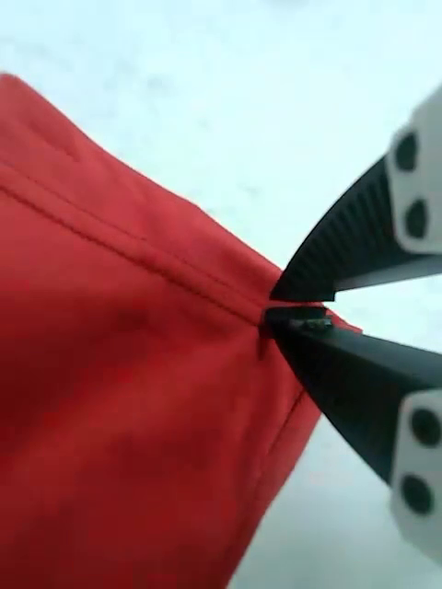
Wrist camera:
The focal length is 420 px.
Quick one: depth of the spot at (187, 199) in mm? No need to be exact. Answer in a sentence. From where the picture was taken, the spot at (187, 199) is about 151mm away.
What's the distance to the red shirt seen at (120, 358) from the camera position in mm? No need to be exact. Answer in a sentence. Looking through the camera, the red shirt seen at (120, 358) is about 139mm away.
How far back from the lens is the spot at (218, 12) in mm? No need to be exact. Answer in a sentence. The estimated depth of the spot at (218, 12) from the camera is 157mm.
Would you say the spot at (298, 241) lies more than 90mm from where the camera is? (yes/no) Yes.
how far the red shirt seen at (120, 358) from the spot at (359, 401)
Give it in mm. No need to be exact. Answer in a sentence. Measured point to point, the red shirt seen at (120, 358) and the spot at (359, 401) are 80mm apart.
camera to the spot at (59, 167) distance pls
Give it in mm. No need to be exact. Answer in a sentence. The spot at (59, 167) appears at a camera distance of 132mm.
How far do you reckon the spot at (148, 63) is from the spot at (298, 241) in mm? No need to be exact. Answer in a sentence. Taking depth into account, the spot at (148, 63) and the spot at (298, 241) are 85mm apart.
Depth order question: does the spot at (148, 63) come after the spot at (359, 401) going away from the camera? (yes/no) Yes.
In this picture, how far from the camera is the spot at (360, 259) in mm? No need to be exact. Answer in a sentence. From the lens, the spot at (360, 259) is about 90mm away.
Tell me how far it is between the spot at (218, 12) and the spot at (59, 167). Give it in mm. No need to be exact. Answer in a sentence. In the real scene, the spot at (218, 12) and the spot at (59, 167) are separated by 86mm, point to point.
